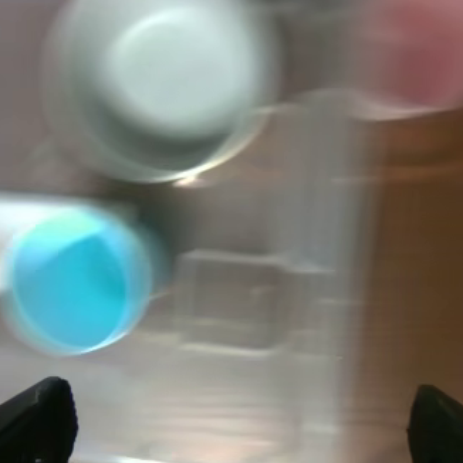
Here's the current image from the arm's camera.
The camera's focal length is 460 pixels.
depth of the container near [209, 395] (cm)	34
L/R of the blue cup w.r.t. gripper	left
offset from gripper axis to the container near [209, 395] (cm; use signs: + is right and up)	(-2, -17)
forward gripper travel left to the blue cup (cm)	17
